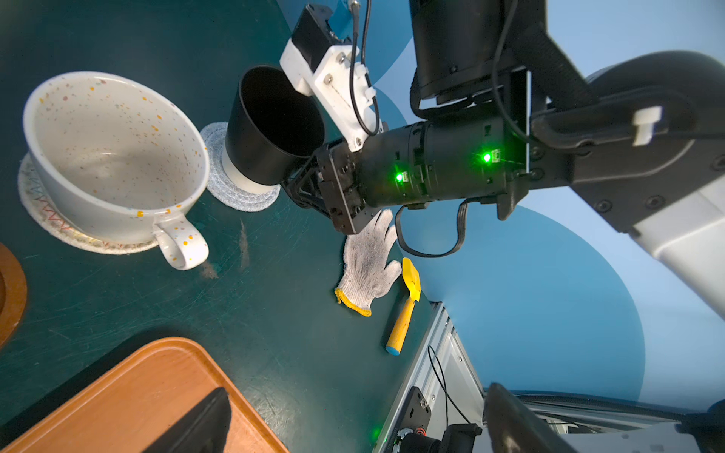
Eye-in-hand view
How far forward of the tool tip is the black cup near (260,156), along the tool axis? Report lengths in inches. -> 7.5
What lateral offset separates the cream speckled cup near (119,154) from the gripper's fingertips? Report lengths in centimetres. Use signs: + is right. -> -21.4
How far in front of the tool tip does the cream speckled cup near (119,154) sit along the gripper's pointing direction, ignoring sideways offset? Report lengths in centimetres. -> 18.4
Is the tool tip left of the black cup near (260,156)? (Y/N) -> N
